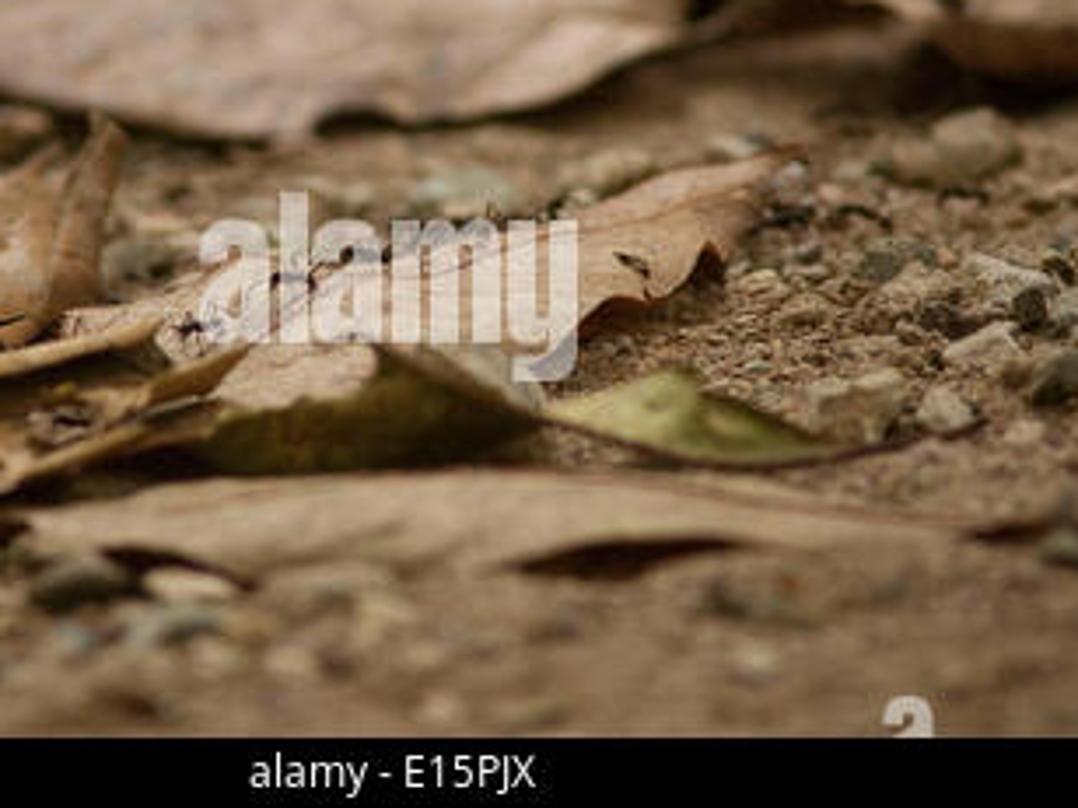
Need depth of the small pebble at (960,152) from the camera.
Approximately 13.1 in.
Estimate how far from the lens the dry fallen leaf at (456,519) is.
Approximately 9.0 in.
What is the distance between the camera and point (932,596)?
Approximately 8.6 in.
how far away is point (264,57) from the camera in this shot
Approximately 14.5 in.
